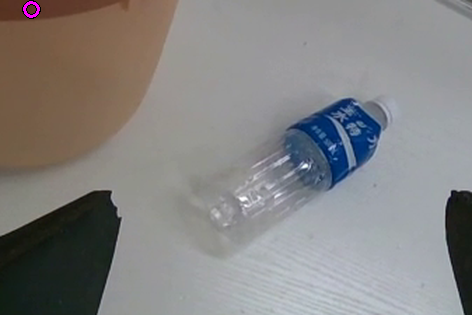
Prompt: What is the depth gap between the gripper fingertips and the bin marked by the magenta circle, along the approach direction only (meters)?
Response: Ignoring sideways offset, the bin marked by the magenta circle is ahead of the fingertips along the approach axis by 0.107m.

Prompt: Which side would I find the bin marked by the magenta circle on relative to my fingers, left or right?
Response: Relative to my fingers, the bin marked by the magenta circle is on my left.

